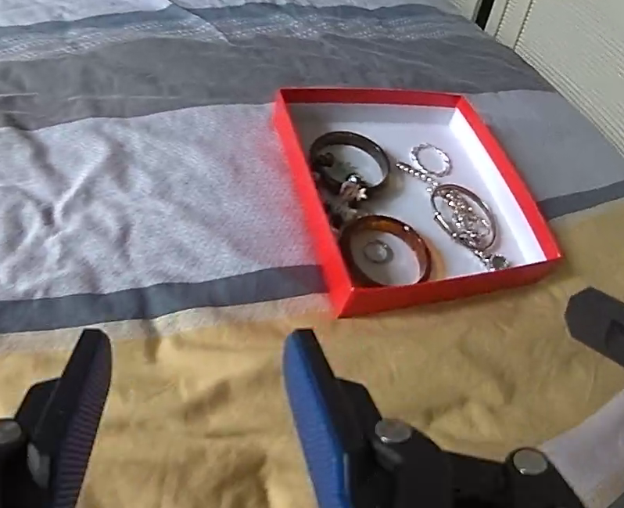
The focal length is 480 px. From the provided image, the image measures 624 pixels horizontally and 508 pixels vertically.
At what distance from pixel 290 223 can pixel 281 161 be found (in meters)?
0.069

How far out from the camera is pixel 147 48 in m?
0.482

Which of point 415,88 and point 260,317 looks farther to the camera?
point 415,88

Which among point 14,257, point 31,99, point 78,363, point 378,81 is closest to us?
point 78,363

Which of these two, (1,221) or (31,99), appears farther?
(31,99)

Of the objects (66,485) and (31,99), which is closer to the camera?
(66,485)

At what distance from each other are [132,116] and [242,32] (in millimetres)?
226

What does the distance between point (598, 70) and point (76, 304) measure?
1.406 m

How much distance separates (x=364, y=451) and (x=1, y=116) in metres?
0.429

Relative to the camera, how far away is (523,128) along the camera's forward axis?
0.542 meters

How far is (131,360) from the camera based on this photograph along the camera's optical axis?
26.7 cm

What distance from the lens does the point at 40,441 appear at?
6.9 cm

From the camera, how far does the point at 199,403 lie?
259mm

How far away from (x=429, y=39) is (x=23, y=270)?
2.070 feet

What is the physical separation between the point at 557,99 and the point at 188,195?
22.90 inches

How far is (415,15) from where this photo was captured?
2.347 ft

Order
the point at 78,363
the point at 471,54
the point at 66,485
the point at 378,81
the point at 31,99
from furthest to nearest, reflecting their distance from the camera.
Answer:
1. the point at 471,54
2. the point at 378,81
3. the point at 31,99
4. the point at 78,363
5. the point at 66,485

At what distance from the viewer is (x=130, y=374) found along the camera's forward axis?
26.1 centimetres

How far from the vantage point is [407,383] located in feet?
0.971

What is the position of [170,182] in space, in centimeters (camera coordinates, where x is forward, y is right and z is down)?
(35.8, -11.0, -5.5)

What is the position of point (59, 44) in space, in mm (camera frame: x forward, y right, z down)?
(462, -284, -245)

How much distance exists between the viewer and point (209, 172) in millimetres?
373

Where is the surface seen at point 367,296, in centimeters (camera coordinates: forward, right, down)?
(30.6, 3.6, 2.7)
